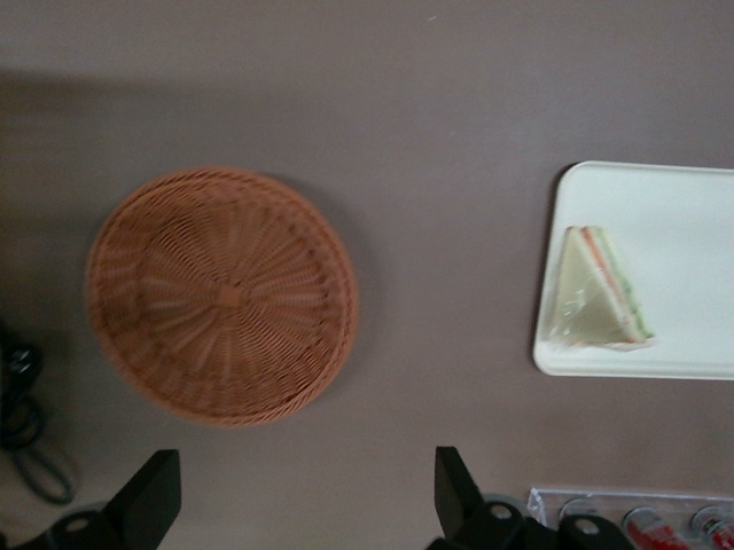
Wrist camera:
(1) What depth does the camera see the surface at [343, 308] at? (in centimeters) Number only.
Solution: 48.8
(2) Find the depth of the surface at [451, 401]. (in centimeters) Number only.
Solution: 57.8
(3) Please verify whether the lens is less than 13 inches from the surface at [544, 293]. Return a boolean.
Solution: False
